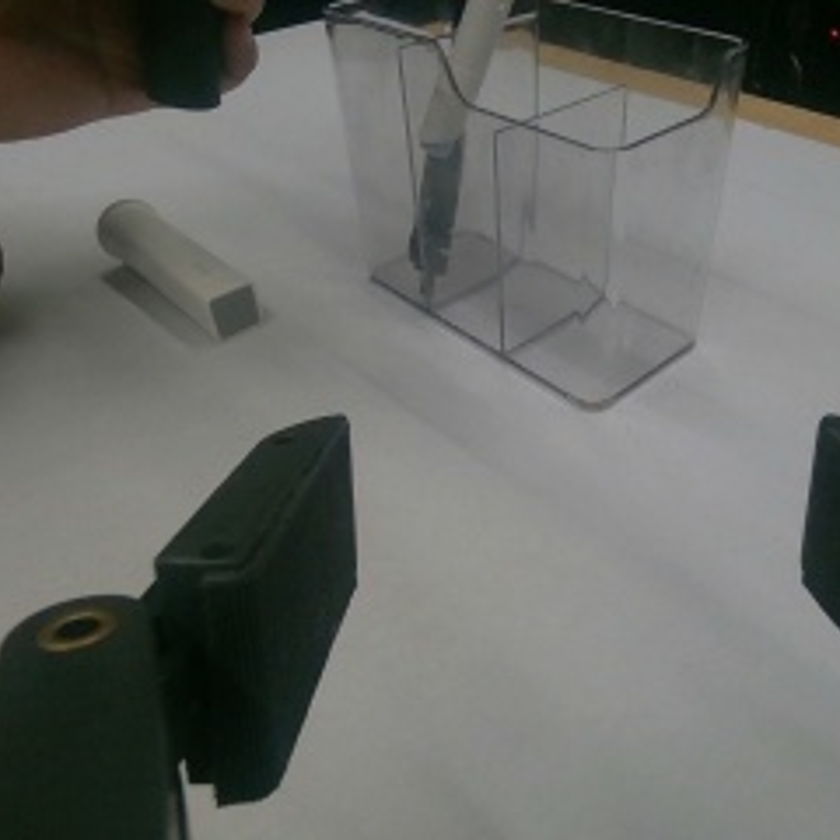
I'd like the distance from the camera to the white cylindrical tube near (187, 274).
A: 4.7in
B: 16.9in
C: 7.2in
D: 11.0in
D

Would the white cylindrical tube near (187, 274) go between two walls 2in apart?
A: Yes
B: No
A

